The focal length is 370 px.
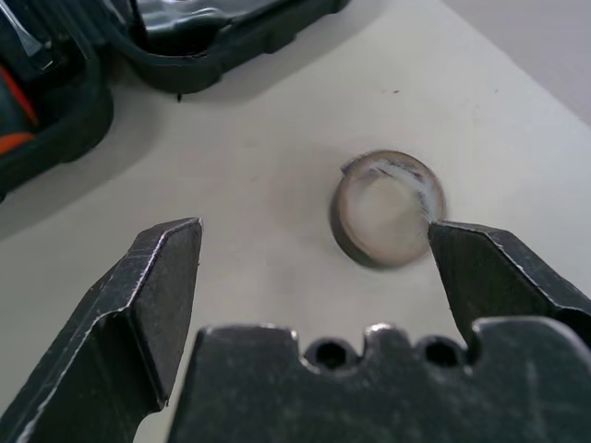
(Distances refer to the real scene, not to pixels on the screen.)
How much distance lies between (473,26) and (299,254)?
0.15 meters

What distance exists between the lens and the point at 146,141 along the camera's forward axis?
16.7 cm

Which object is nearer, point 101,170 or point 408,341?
point 408,341

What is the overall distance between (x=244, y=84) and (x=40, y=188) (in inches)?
4.05

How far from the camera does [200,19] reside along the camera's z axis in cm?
16.4

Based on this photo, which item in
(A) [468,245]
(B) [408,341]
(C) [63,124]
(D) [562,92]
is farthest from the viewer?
(D) [562,92]

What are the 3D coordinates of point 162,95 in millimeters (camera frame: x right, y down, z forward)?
(-61, -59, 174)

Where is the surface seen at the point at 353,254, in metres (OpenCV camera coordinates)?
(0.028, 0.015, 0.164)

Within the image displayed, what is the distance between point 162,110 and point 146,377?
13.8 cm

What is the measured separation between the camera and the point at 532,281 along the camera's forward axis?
0.07 metres

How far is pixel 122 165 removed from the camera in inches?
6.38

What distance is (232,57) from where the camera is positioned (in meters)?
0.17

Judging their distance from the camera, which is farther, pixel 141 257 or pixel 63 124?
pixel 63 124

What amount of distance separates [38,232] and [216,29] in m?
0.12

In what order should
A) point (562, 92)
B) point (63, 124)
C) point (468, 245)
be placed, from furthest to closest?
1. point (562, 92)
2. point (63, 124)
3. point (468, 245)

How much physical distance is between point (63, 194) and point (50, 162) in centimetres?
1.4

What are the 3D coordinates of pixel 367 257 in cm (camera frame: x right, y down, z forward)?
(3.4, 1.6, 16.2)

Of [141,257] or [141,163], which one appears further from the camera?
[141,163]

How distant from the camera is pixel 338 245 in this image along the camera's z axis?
0.17 meters

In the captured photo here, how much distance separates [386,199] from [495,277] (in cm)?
9.2

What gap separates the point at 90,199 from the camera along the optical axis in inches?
6.14

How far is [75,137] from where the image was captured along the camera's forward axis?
5.78 inches

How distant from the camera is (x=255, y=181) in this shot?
167 mm
